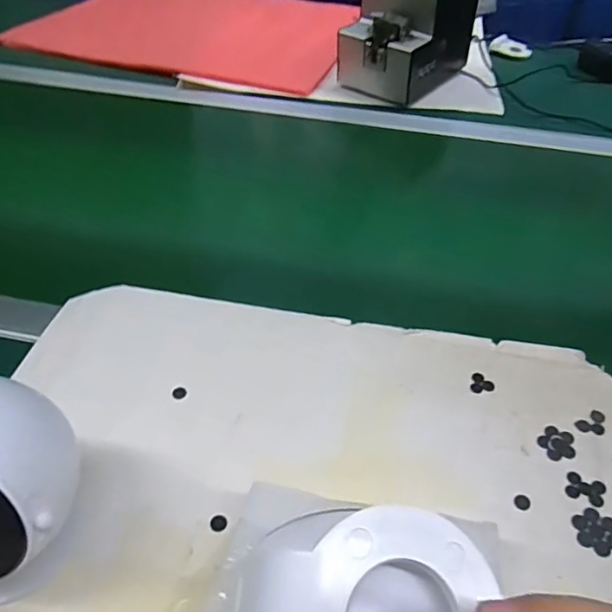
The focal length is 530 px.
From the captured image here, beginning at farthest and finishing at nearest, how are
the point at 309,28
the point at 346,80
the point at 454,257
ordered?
the point at 454,257 → the point at 309,28 → the point at 346,80

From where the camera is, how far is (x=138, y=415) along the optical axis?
39.5 centimetres

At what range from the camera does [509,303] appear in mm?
1179

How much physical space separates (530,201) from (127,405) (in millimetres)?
983

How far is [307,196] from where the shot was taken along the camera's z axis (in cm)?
118.6

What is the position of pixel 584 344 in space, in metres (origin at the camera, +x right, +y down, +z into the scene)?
(0.604, 0.084, 1.110)

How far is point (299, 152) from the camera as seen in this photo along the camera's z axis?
1148 millimetres

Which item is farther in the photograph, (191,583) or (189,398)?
(189,398)

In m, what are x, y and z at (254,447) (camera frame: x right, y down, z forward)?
(-0.036, 0.100, 0.374)

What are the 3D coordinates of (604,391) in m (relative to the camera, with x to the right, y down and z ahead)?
(0.233, 0.067, 0.398)

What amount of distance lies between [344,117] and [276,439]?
1.865 feet

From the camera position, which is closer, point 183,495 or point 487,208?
point 183,495

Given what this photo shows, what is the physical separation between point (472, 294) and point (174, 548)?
100.0cm

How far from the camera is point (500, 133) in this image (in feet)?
2.522

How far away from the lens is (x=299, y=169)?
116.3 centimetres

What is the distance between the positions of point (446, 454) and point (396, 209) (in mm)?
882

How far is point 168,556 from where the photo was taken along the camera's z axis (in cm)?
32.4

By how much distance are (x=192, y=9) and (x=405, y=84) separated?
1.991 ft

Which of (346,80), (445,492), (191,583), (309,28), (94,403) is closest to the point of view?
(191,583)

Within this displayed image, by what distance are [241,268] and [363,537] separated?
1.074 m

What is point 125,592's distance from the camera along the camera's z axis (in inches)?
12.33

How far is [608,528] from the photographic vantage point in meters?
0.330

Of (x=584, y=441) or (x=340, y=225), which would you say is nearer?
(x=584, y=441)
